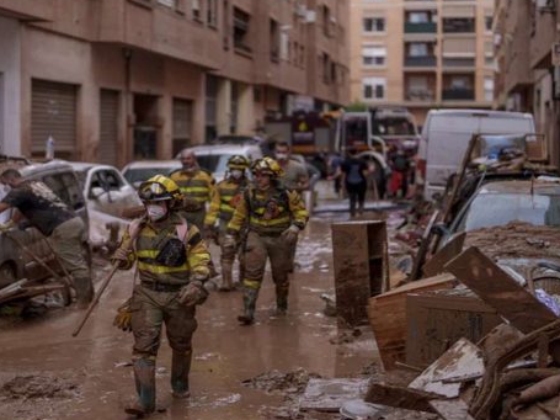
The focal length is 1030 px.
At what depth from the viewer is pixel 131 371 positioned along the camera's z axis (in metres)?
8.49

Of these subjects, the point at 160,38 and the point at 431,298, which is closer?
the point at 431,298

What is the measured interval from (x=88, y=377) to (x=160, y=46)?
64.7 ft

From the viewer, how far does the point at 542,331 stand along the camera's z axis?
635 centimetres

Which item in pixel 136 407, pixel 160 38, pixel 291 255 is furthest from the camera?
pixel 160 38

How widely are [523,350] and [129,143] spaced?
2157 centimetres

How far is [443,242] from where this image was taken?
10855 millimetres

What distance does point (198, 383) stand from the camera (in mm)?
8101

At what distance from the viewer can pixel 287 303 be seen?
39.2 ft

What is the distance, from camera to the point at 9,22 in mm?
19885

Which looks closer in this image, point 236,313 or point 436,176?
point 236,313

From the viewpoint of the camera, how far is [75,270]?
11465 millimetres

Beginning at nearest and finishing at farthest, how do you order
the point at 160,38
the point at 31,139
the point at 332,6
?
the point at 31,139 < the point at 160,38 < the point at 332,6

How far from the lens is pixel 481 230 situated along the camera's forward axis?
1011cm

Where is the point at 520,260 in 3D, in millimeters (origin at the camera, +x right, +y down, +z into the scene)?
(2063, 433, 9110)

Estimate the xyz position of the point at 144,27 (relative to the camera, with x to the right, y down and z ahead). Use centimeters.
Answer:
(-340, -459, 2558)

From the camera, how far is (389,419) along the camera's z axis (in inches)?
249

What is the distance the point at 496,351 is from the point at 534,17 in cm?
2778

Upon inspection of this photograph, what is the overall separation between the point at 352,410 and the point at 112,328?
453 centimetres

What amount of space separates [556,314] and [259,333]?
409cm

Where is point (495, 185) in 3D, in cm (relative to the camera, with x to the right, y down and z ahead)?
(235, -27, 1153)

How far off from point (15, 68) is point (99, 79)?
466 centimetres

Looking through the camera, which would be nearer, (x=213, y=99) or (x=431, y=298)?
(x=431, y=298)
